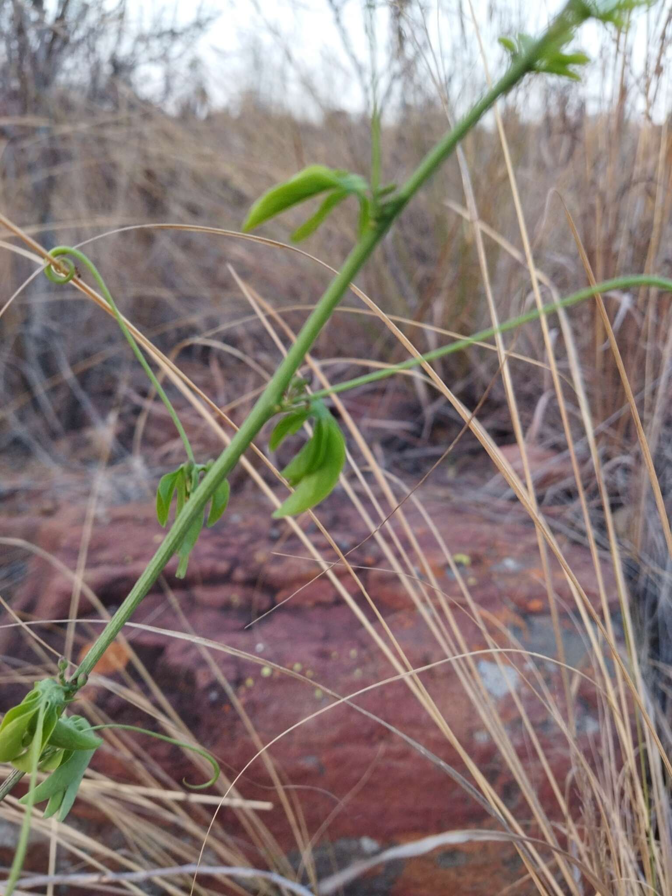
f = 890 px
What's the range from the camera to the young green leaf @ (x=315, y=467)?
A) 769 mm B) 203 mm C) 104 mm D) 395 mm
B)
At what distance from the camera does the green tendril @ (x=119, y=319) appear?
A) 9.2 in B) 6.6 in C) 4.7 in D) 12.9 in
A)
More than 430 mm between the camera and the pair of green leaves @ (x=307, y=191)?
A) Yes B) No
B)
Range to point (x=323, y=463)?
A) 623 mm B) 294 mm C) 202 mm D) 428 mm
C)
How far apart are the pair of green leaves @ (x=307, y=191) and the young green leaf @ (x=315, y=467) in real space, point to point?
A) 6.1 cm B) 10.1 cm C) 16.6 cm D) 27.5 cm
A)
